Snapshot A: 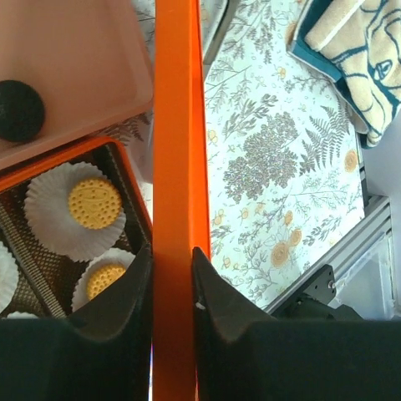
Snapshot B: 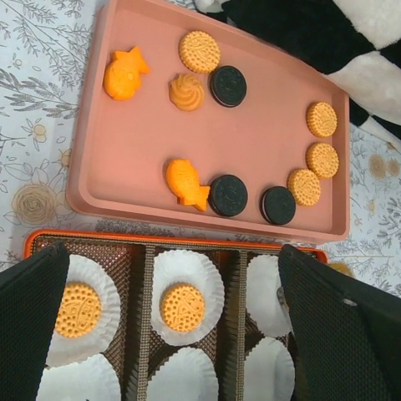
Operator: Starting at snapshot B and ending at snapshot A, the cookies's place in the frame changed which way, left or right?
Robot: left
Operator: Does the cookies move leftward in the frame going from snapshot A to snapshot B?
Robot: no
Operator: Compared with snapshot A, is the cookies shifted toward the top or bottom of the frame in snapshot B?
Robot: top
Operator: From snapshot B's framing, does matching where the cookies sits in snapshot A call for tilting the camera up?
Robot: yes
